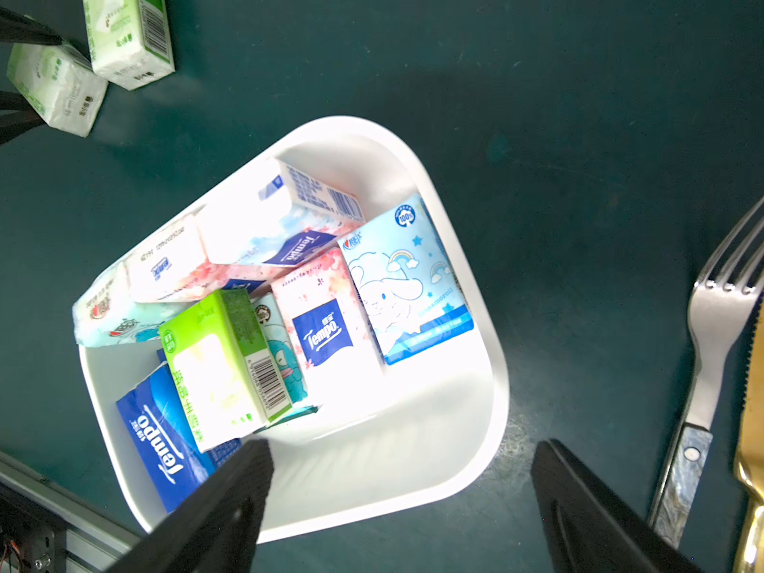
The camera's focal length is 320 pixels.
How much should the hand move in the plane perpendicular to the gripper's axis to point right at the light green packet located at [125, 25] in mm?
Relative to where the gripper currently aims, the light green packet located at [125, 25] lies 194 mm to the left and 139 mm up.
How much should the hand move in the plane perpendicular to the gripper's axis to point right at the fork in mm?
To center the fork on the tool axis, the gripper moves 159 mm to the right and 12 mm up.
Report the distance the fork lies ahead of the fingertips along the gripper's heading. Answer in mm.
Along the gripper's pointing direction, the fork lies ahead of the fingertips by 77 mm.
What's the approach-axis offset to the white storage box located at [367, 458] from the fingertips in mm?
The approach depth from the fingertips to the white storage box is about 66 mm.
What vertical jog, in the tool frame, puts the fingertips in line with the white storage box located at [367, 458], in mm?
The TCP, moving up or down in the tool frame to center on the white storage box located at [367, 458], needs to go 86 mm down.
